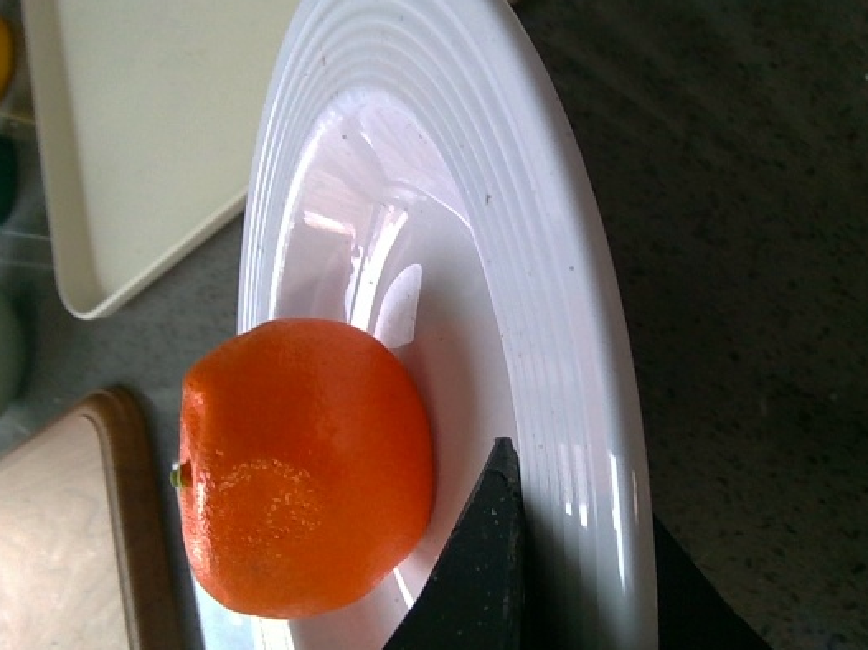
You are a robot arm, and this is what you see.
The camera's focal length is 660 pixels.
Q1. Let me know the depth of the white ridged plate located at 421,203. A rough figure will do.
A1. 16 cm

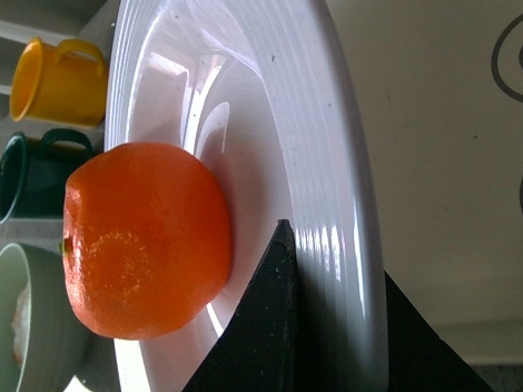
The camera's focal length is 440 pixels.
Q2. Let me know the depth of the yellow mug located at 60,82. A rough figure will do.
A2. 38 cm

